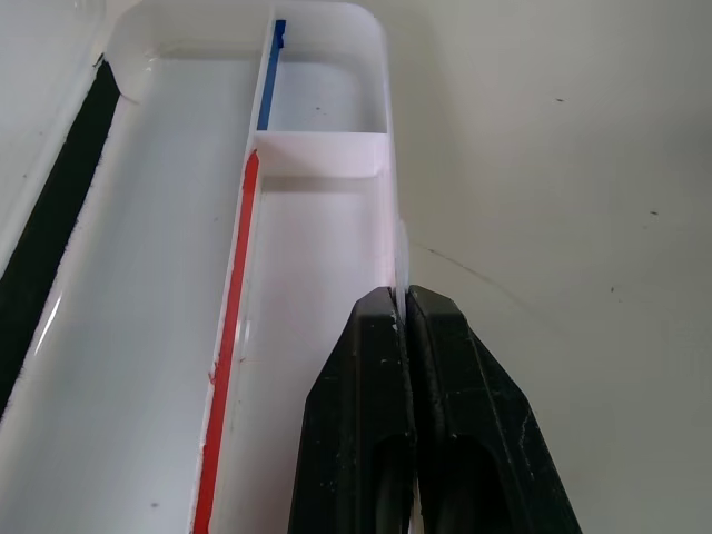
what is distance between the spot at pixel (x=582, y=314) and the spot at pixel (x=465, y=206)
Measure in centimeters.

I get 4.0 centimeters.

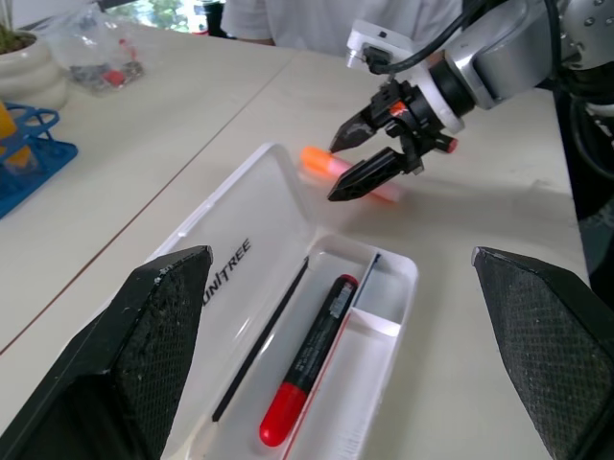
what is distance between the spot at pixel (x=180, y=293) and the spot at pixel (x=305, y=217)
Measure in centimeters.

I get 22.6 centimeters.

